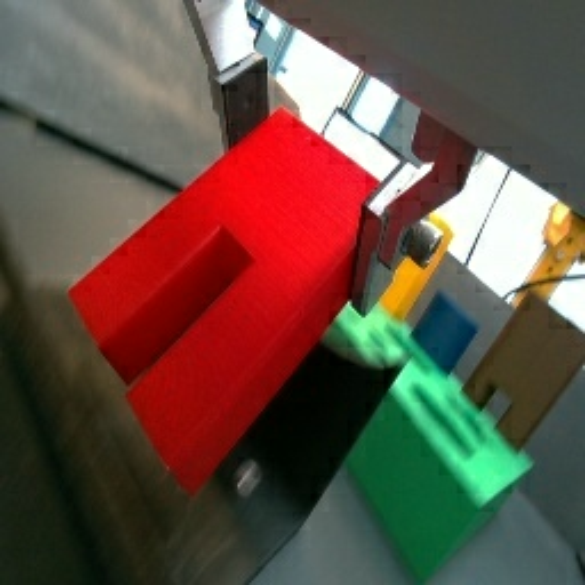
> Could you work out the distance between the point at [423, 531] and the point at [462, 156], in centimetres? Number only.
16.0
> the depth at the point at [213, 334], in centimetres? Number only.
11.4
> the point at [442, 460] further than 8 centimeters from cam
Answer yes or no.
Yes
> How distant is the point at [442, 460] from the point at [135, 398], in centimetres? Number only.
15.8
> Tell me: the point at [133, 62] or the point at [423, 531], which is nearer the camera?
point at [423, 531]
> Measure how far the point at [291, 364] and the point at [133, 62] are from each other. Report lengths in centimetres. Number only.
33.6
